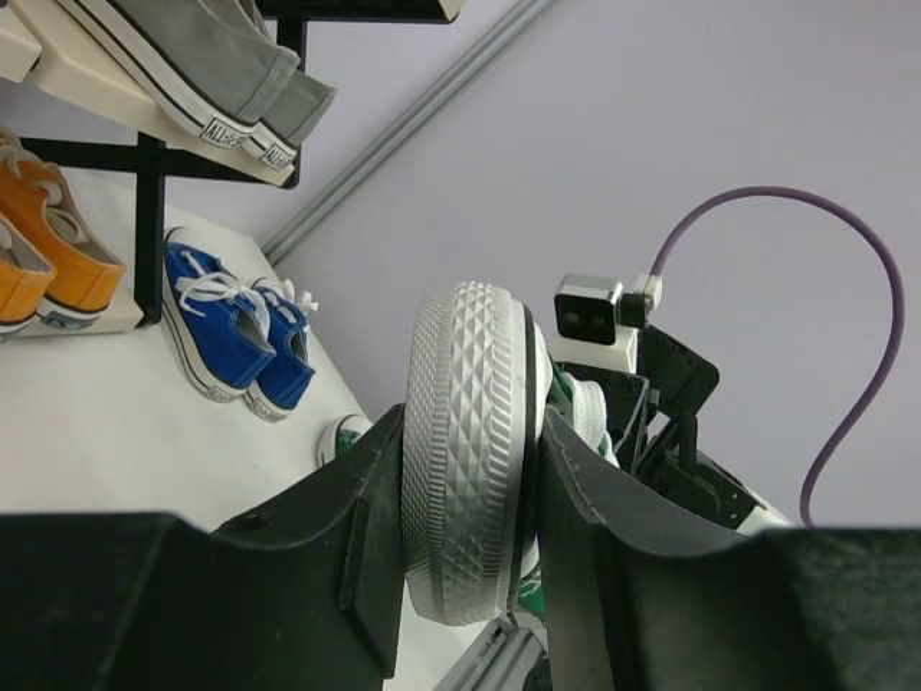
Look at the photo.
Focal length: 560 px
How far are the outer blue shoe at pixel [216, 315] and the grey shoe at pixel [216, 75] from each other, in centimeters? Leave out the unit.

30.8

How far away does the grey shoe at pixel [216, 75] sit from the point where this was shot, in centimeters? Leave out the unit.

33.6

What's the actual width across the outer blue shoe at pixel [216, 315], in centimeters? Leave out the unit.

9.8

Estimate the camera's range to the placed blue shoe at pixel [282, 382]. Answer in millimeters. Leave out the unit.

616

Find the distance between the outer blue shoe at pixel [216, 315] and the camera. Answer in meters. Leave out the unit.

0.591

